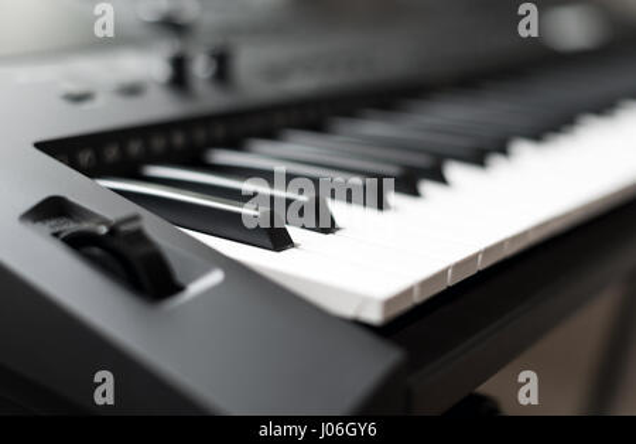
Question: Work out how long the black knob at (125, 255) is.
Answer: 42 mm.

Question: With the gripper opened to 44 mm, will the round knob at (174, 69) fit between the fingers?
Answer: Yes.

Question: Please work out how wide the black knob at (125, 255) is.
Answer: 21 mm.

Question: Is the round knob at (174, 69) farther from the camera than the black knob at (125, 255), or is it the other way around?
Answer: The round knob.

